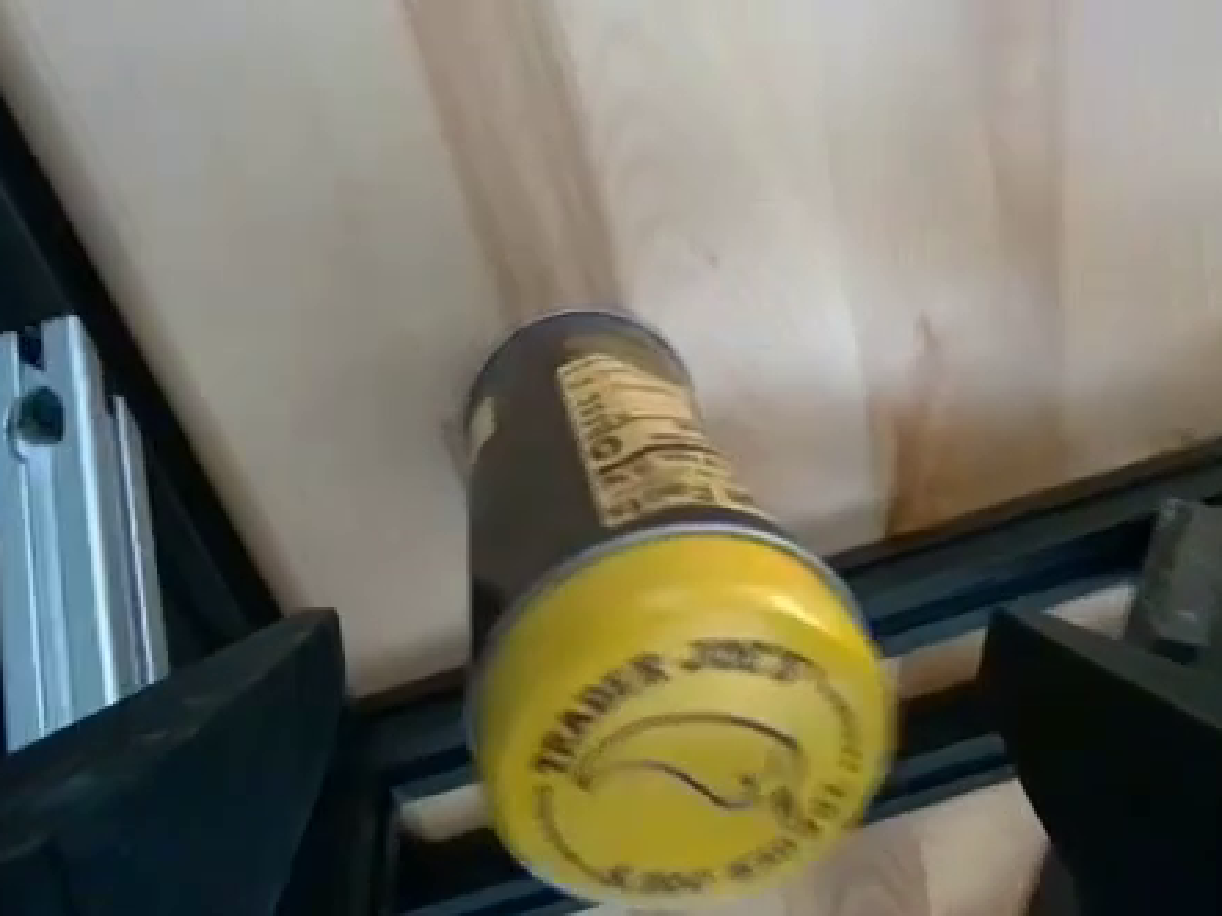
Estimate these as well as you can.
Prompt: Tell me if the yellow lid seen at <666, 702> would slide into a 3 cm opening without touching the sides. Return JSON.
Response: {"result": false}

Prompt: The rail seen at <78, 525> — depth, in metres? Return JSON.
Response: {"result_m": 0.159}

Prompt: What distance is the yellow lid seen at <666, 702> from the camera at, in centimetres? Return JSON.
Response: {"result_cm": 9.4}

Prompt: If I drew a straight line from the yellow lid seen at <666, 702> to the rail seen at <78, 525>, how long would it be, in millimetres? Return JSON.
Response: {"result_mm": 120}

